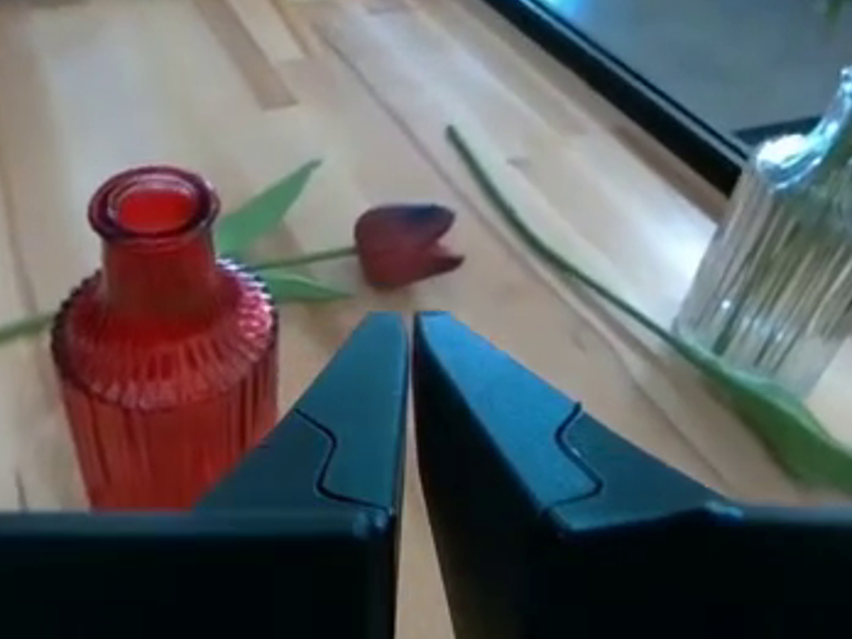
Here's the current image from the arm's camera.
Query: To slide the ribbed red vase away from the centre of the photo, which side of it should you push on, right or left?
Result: Right
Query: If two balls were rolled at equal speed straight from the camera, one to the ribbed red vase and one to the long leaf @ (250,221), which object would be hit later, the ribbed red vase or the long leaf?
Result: The long leaf
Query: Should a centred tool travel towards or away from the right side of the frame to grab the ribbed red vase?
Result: Away from
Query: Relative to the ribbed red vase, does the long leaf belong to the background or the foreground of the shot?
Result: The background
